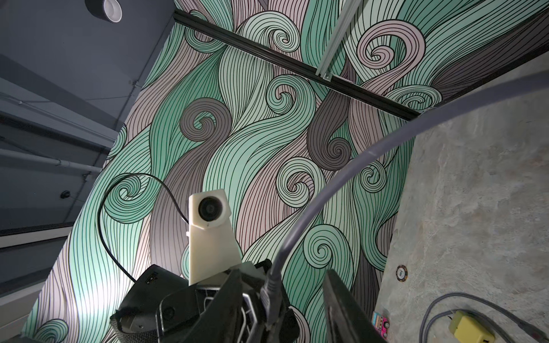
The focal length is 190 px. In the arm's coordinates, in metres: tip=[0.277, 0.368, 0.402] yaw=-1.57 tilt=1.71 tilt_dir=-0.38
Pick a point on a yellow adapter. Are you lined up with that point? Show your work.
Yellow adapter: at (467, 330)
Going straight down, the gripper lands at: (280, 279)
Gap right in the picture ≈ -0.083 m (measured in the arm's xy plane; from this camera angle, the point appears right of the landing spot)
Gap up in the picture ≈ 0.213 m (measured in the arm's xy plane; from this camera angle, the point appears below the landing spot)
Picture right, in the arm's axes = (cos(yaw), sin(yaw)) = (cos(-1.57), sin(-1.57)) = (0.001, -1.000)
Picture up, in the arm's axes = (-sin(yaw), cos(yaw)) = (1.000, 0.001)
Move = gap right × picture right + gap up × picture up = -0.083 × (0.001, -1.000) + 0.213 × (1.000, 0.001) = (0.213, 0.083) m
Target = tip + move = (0.277, 0.368) + (0.213, 0.083) = (0.490, 0.451) m
Length of the move = √(0.213² + 0.083²) = 0.229 m
Lined up (within 0.02 m)? 0.229 ≥ 0.02, so no
